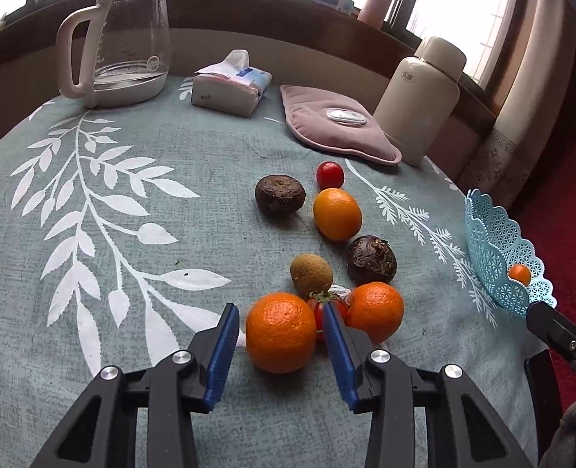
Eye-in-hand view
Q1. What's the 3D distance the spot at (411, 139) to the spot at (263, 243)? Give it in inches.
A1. About 13.7 in, straight-line.

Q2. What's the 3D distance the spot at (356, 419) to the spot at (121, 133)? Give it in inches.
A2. About 12.7 in, straight-line.

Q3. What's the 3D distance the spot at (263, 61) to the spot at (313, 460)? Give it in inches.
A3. About 24.1 in, straight-line.

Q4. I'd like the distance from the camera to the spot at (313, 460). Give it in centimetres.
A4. 8.6 cm or so.

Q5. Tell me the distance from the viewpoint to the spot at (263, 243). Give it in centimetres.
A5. I'd say 17.9 cm.

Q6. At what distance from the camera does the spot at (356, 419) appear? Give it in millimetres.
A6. Close to 108 mm.

